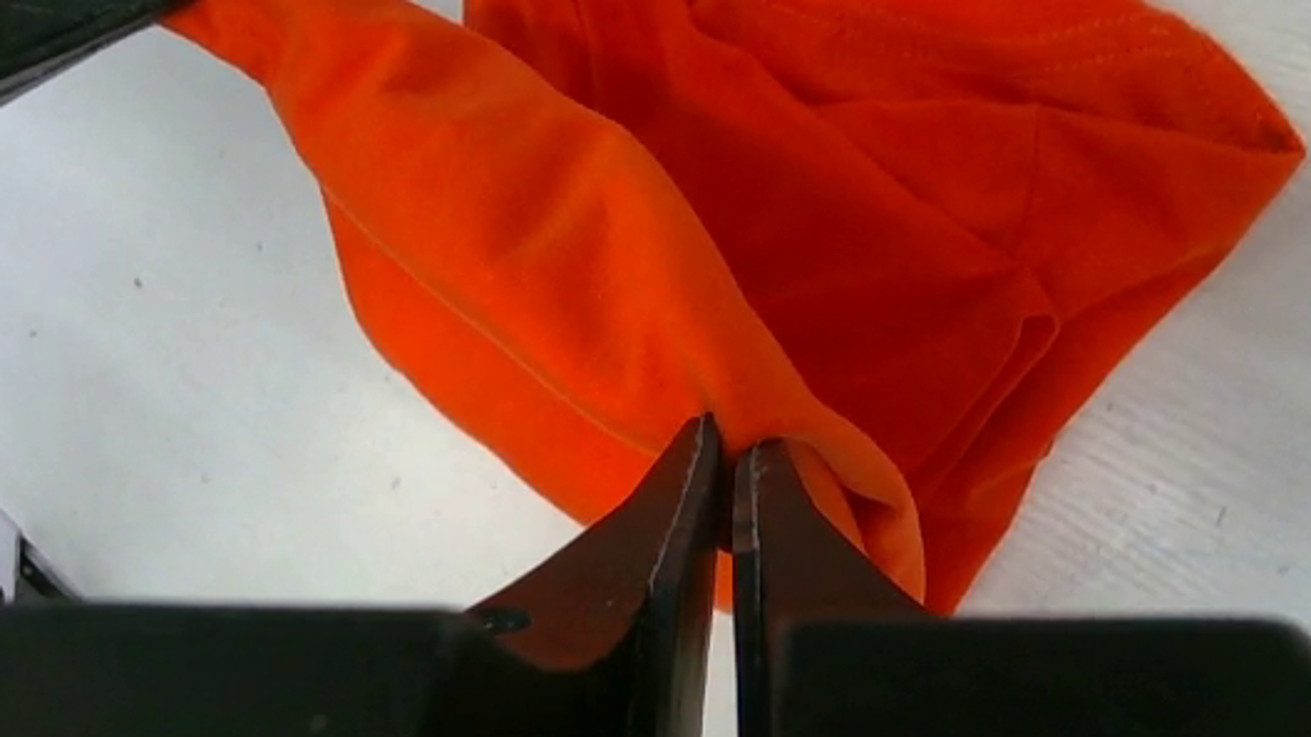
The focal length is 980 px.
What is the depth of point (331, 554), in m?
0.438
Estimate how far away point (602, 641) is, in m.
0.067
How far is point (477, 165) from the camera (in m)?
0.190
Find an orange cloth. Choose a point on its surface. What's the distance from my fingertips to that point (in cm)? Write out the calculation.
Where the fingertips would meet: pixel (731, 440), depth ≈ 14.9 cm
Orange cloth: pixel (852, 199), depth ≈ 27.6 cm
Forward = object depth - fingertip depth = 27.6 - 14.9 = 12.7 cm
Right of the fingertips ≈ 2.9 cm
Down from the fingertips ≈ -5.4 cm
Distance = sqrt(forward^2 + right^2 + down^2) = sqrt(12.7^2 + 2.9^2 + (-5.4)^2) = 14.1 cm
